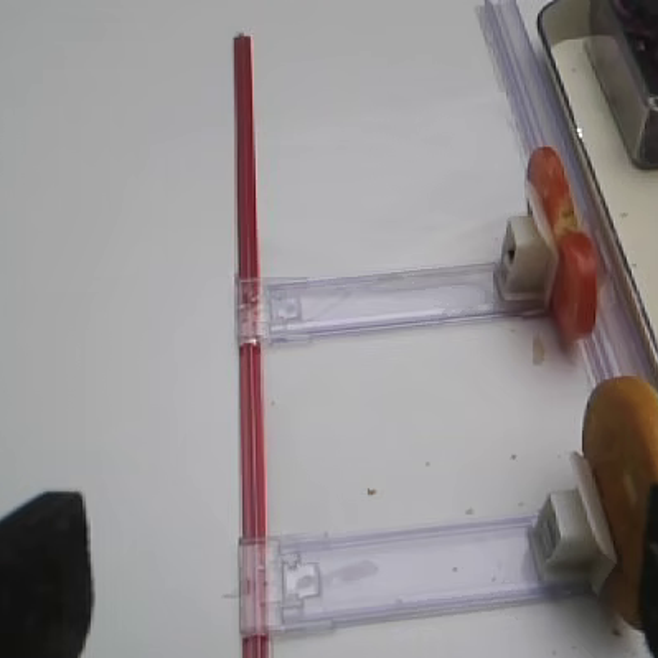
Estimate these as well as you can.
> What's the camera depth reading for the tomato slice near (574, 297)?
35.2 cm
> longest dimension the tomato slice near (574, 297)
4.9 cm
